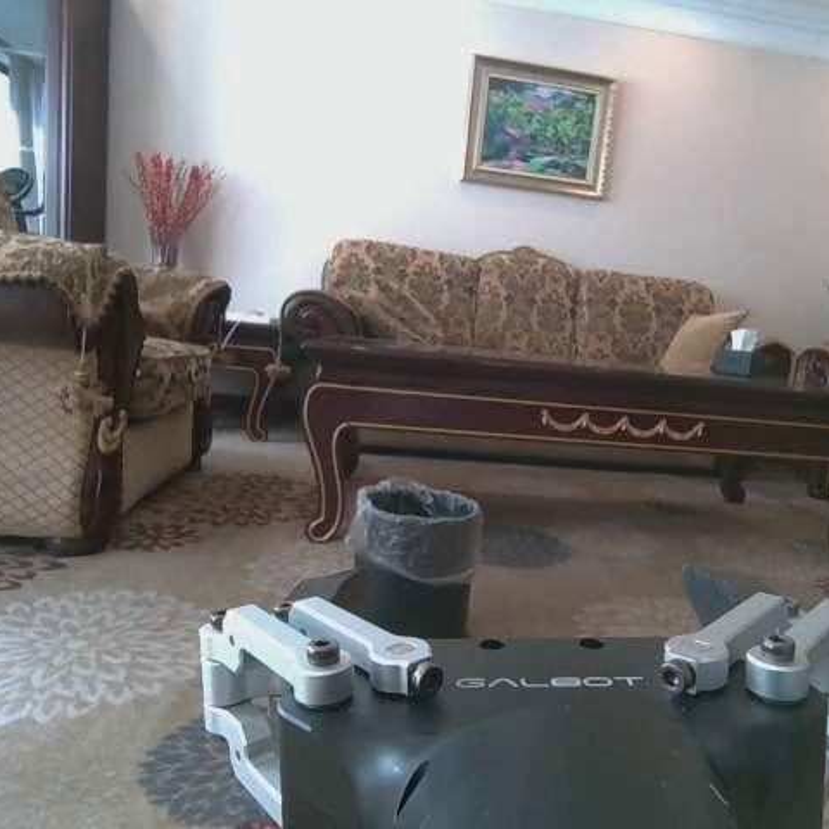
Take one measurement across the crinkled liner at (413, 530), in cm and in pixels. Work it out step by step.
Actual size ≈ 22.4 cm
Opposite edges: (355, 515), (479, 548)
Size in the image = √((479 − 355)² + (548 − 515)²) = 128 px
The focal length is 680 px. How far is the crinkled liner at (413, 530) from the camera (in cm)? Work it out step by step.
Depth = focal length × actual size / size in the image = 680 × 22.4 / 128 = 119.0 cm
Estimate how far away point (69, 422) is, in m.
1.446
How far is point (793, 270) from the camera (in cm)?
407.3
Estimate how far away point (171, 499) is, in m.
2.001
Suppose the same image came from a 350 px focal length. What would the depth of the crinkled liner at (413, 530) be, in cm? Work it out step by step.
Depth = focal length × actual size / size in the image = 350 × 22.4 / 128 = 61.2 cm
